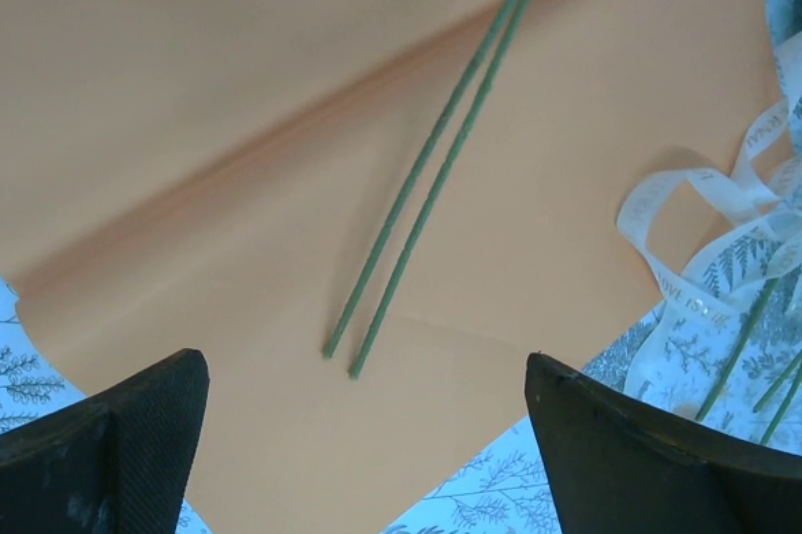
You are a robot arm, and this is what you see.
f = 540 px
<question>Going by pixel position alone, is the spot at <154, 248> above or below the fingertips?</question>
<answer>The spot at <154, 248> appears above the fingertips in the picture.</answer>
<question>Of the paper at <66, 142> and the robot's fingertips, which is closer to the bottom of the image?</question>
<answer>The robot's fingertips are nearer the bottom of the image than the paper at <66, 142>.</answer>
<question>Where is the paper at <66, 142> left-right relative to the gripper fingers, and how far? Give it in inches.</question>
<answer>For the paper at <66, 142>: 5.7 inches left.</answer>
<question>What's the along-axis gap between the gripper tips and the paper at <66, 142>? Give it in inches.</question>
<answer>5.5 inches more.</answer>
